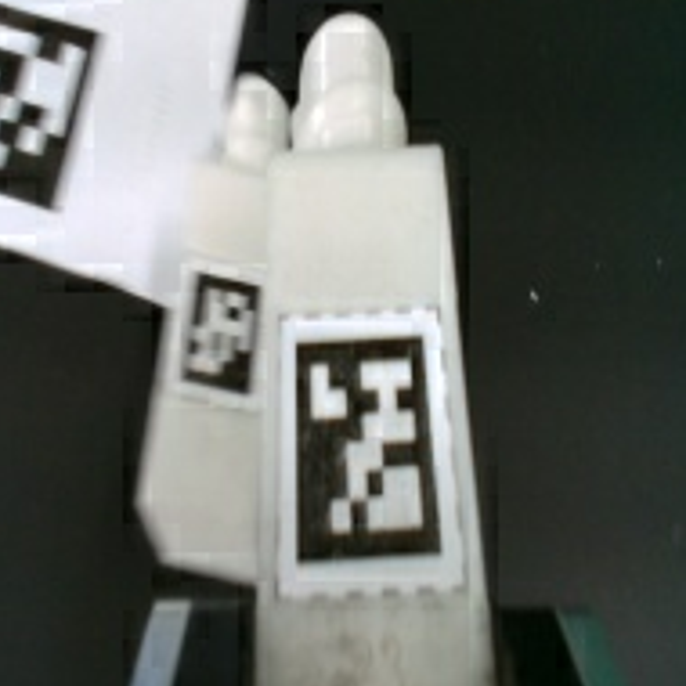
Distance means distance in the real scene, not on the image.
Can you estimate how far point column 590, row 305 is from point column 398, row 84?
about 8.4 cm
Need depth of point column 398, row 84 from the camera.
about 22.4 cm
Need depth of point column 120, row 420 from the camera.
about 17.8 cm
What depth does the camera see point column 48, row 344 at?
about 18.3 cm
